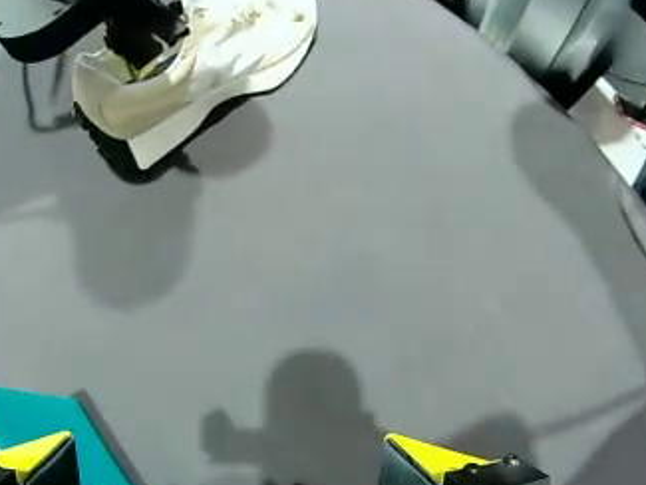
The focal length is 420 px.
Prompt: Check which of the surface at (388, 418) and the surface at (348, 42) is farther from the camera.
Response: The surface at (348, 42).

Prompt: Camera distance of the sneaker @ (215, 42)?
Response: About 328 mm.

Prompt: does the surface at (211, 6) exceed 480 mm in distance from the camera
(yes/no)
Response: No.

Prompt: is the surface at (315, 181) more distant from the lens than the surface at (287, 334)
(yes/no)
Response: Yes.

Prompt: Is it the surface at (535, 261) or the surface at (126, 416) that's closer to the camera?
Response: The surface at (126, 416).

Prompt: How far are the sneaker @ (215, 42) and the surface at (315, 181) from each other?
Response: About 152 mm.

